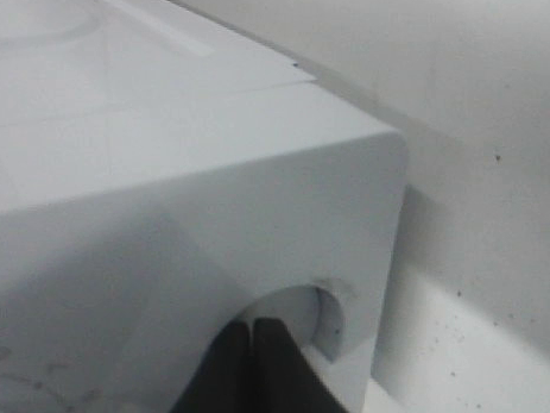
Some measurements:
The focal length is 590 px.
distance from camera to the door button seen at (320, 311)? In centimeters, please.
Roughly 12.4 cm.
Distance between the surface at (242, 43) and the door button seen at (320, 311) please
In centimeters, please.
Roughly 7.8 cm.
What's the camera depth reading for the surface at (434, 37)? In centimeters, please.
Roughly 13.3 cm.
